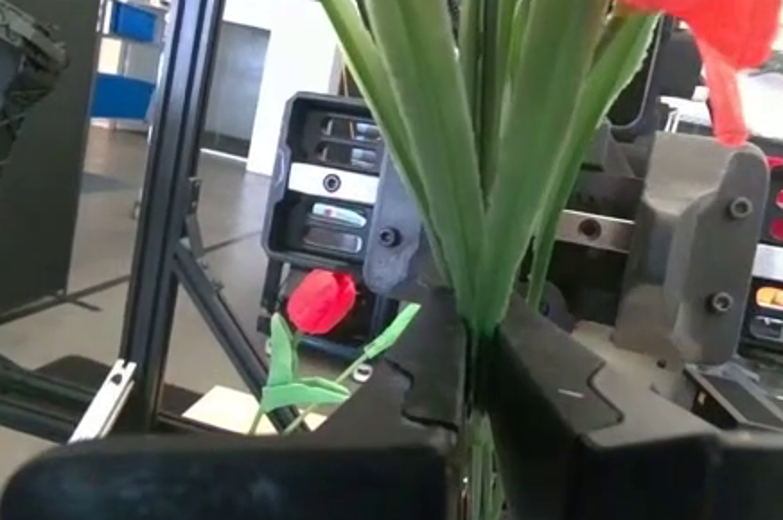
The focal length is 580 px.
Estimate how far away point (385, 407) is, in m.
0.063
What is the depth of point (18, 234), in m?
2.472
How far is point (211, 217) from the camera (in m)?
4.234
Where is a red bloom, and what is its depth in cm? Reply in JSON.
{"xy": [320, 302], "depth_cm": 31.8}
